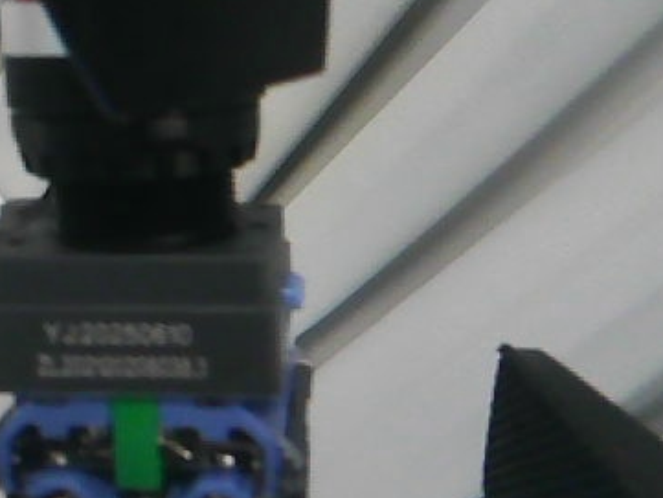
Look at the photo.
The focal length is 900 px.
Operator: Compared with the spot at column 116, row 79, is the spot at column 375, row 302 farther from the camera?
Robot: yes
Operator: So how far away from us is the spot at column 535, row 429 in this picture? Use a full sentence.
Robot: Seen from the camera, the spot at column 535, row 429 lies at a depth of 0.106 meters.
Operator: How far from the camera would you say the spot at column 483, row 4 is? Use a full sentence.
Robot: The spot at column 483, row 4 sits 0.449 meters from the camera.
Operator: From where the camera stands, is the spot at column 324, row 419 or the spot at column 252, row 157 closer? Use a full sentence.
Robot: The spot at column 324, row 419 and the spot at column 252, row 157 differ in depth, and the closer of them is the spot at column 252, row 157.
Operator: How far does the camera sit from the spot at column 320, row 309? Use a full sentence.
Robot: The estimated depth of the spot at column 320, row 309 from the camera is 0.541 meters.
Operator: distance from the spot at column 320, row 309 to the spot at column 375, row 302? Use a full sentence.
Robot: The direct distance between the spot at column 320, row 309 and the spot at column 375, row 302 works out to 0.033 meters.
